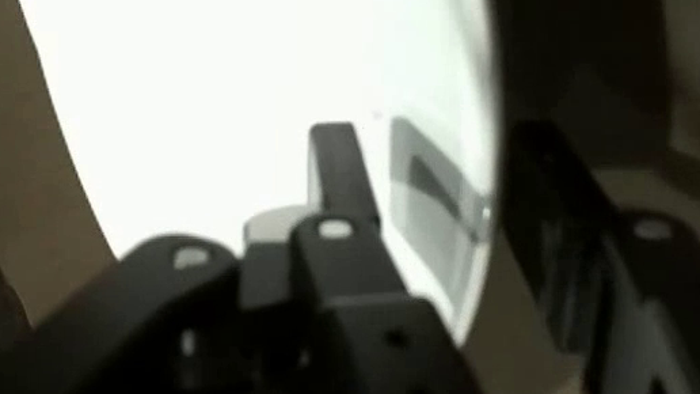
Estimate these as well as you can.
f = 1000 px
Can you tell if point [44, 184] is closer to the camera than point [250, 197]? -> nope
i need the depth for point [608, 223] -> 5.5 in
distance from camera to point [118, 132]? -> 11.8 in
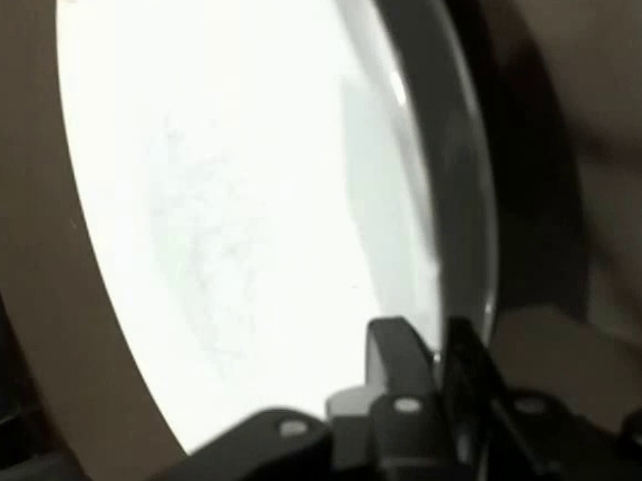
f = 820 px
Can you tell if point [540, 467] is closer to the camera than point [282, 217]? -> yep
i need the depth for point [18, 7] -> 14.6 in
distance from camera to point [418, 99]? -> 6.1 in
